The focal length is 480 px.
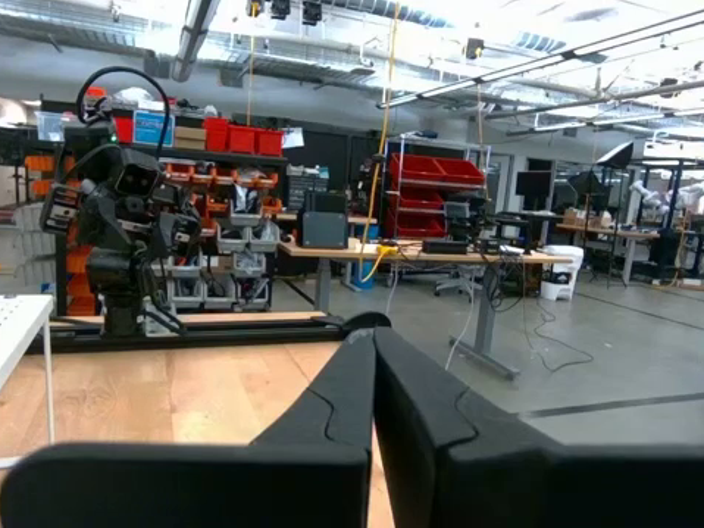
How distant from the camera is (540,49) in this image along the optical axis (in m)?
4.775

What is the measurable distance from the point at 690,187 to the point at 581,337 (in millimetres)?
2903

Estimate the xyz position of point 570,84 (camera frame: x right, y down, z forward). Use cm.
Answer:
(237.0, -195.1, 529.2)

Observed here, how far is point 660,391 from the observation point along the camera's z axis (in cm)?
288.4

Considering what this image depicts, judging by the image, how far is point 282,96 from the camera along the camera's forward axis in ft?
17.555

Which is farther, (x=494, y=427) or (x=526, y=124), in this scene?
(x=526, y=124)

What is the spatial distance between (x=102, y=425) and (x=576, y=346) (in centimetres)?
367.5

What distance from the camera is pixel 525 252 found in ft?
10.187

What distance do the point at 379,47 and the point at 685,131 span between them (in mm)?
3642

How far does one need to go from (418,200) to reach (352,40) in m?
1.818

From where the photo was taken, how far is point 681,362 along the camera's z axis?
11.191ft

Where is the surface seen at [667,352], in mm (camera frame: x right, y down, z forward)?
(2305, 646, 3598)

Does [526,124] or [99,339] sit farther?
[526,124]

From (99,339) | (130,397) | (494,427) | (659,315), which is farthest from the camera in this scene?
(659,315)

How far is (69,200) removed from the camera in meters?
0.521

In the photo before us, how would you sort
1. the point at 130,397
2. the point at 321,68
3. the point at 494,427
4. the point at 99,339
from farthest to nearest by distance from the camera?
the point at 321,68 → the point at 99,339 → the point at 130,397 → the point at 494,427

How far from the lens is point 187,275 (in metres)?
2.657

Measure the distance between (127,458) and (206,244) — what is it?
9.089 ft

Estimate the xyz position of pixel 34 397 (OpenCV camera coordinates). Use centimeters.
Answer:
(-38.4, 16.2, 54.3)

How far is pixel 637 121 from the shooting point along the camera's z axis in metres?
5.588

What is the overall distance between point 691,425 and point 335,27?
447.4 centimetres

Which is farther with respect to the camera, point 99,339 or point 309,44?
point 309,44

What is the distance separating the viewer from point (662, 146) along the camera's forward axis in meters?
5.694
